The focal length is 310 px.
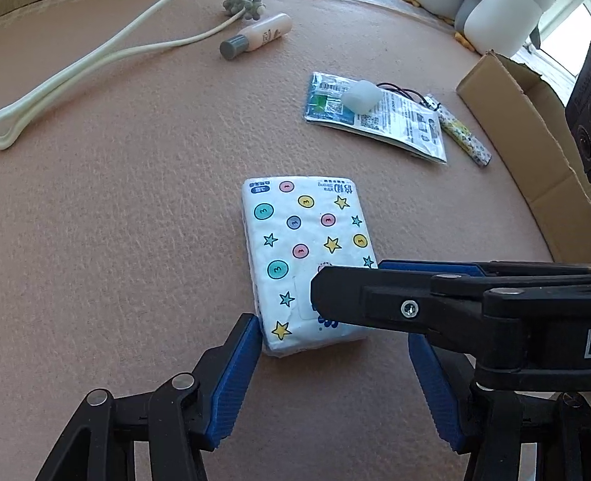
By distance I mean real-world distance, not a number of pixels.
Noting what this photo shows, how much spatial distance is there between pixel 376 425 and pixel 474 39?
0.530 m

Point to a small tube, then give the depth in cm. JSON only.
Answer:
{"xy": [260, 35], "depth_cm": 19.9}

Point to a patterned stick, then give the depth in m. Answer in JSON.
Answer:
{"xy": [465, 136], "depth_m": 0.230}

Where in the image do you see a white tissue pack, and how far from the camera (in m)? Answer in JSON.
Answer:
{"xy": [308, 257], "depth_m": 0.125}

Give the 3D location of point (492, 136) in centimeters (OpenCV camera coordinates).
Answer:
(19.6, -10.7, 25.6)

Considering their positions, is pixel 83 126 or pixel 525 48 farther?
pixel 525 48

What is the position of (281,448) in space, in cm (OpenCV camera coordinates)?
(-0.9, 9.0, 11.4)

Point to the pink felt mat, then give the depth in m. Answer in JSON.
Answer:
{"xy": [106, 222], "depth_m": 0.133}

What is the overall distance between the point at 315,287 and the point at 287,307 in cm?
1.6

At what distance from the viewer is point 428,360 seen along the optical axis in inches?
3.50

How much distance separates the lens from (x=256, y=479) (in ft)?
0.345

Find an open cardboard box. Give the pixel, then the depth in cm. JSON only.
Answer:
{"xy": [536, 136], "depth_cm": 20.8}

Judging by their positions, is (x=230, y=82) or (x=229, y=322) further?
(x=230, y=82)

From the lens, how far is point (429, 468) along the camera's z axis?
0.122 meters

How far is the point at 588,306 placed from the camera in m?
0.035

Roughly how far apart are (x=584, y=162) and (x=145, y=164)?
22.6cm

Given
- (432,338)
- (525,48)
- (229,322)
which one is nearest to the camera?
(432,338)

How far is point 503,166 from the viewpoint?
0.250m

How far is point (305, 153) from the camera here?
0.182 m

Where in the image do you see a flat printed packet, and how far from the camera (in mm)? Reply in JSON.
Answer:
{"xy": [384, 115], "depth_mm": 203}

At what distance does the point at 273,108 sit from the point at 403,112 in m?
0.099

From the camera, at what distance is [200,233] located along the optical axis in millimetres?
145

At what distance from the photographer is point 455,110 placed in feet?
0.863
